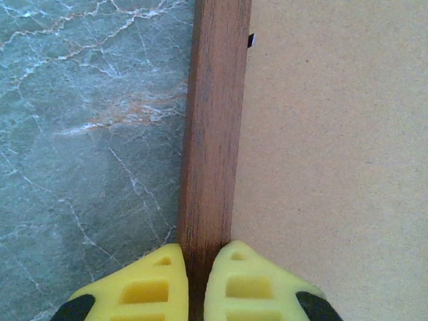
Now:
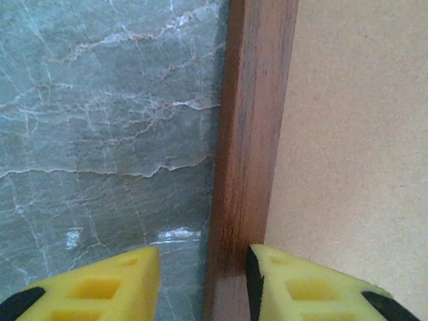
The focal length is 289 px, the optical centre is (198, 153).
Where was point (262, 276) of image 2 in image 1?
on the gripper
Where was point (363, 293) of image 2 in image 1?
on the gripper
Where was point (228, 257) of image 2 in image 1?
moved
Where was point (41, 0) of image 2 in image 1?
out of view
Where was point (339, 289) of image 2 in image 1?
on the gripper
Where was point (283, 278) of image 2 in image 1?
on the gripper
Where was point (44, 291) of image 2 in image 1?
on the gripper
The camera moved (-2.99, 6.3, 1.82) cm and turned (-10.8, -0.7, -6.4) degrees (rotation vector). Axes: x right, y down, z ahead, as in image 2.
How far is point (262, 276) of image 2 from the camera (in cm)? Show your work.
In image 1: it moves with the camera, so can't triangulate
Estimated depth ≈ 7.0 cm
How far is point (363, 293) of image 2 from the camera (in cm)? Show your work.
In image 1: it moves with the camera, so can't triangulate
Estimated depth ≈ 6.1 cm
